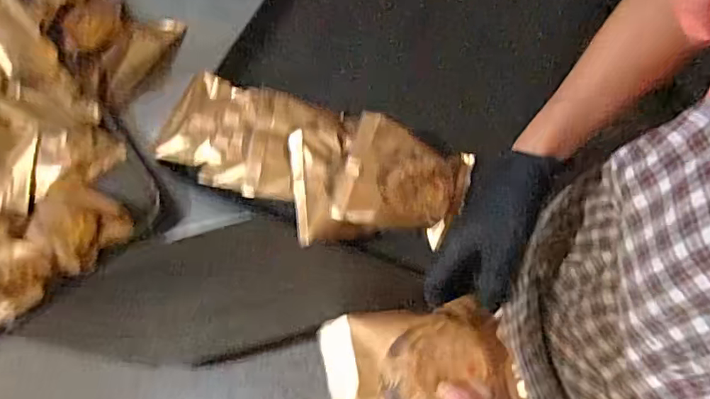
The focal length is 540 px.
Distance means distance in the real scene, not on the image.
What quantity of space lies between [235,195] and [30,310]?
0.24 meters

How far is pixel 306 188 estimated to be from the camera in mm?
552

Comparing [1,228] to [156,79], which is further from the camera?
[156,79]

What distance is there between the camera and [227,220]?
0.64m

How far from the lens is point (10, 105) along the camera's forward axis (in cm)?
67.0

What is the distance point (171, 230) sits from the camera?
2.131ft

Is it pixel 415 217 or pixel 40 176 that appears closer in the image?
pixel 415 217

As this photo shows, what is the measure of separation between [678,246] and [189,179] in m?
0.53

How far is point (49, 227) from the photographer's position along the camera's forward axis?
0.62 m

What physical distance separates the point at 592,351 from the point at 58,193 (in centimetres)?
57.5

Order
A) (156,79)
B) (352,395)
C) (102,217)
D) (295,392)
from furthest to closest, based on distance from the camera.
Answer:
1. (295,392)
2. (156,79)
3. (102,217)
4. (352,395)

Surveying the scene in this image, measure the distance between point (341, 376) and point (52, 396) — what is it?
1.43 m

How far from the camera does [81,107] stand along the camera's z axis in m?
0.71

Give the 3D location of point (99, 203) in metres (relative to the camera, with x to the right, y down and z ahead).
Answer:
(-0.287, 0.003, 0.640)

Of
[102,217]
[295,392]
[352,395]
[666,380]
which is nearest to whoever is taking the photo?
[666,380]

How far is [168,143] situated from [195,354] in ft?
2.38

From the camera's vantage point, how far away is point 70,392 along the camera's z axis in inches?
59.63

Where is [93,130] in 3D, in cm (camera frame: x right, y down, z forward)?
(-32.0, -8.7, 69.5)

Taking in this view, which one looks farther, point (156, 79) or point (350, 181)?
point (156, 79)

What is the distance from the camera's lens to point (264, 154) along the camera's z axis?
57.0 centimetres

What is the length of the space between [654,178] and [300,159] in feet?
1.20

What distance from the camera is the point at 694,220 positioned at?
0.762ft

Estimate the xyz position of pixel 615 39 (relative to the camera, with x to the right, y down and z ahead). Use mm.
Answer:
(189, -116, 372)
